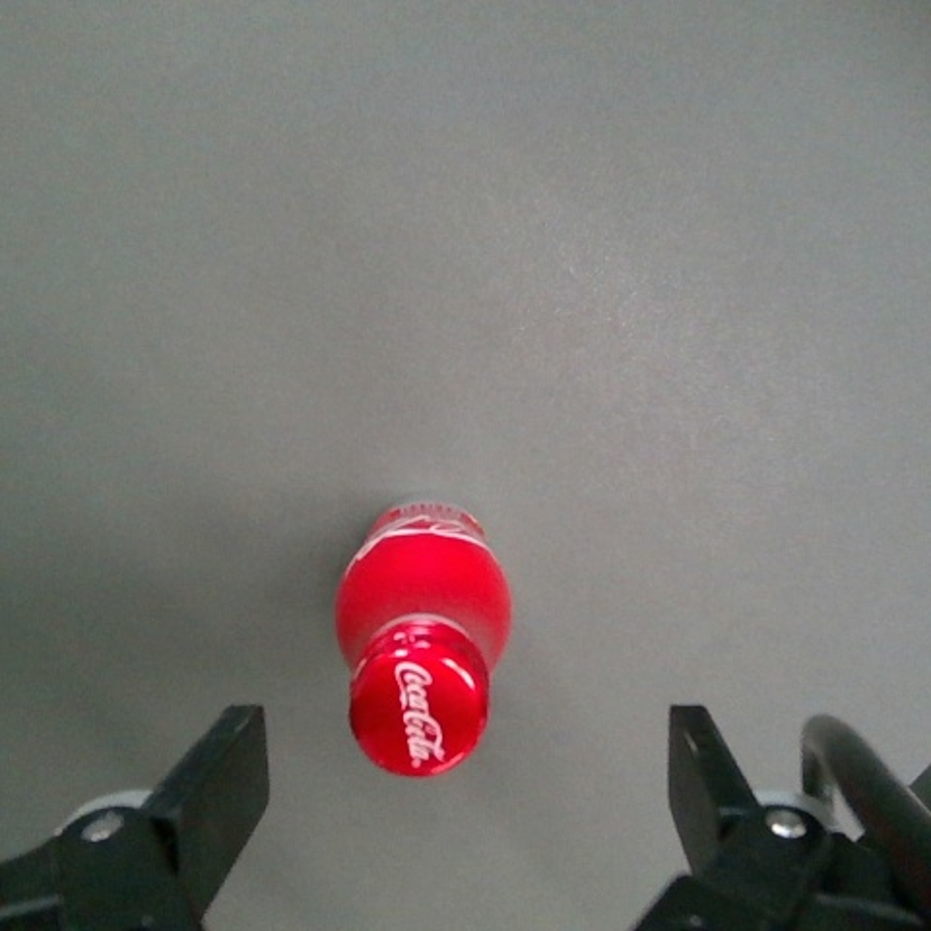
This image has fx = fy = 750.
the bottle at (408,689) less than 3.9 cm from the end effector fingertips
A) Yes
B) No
A
